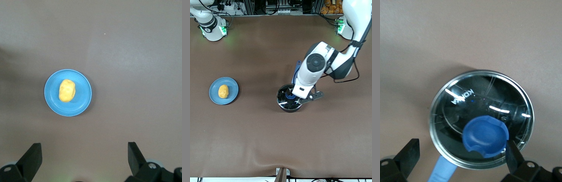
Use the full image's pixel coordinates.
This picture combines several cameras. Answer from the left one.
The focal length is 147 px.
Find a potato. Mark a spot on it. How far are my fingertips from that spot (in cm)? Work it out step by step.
Where the fingertips would meet: at (84, 145), depth ≈ 16.4 cm
Potato: at (67, 90), depth ≈ 57.1 cm
Forward = object depth − fingertip depth = 57.1 − 16.4 = 40.7 cm
Right of the fingertips ≈ -9.7 cm
Down from the fingertips ≈ -6.3 cm
Distance = √(forward² + right² + down²) = √(40.7² + (-9.7)² + (-6.3)²) = 42.3 cm
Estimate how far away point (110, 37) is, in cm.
58.8
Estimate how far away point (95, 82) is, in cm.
61.9
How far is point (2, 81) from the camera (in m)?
0.639
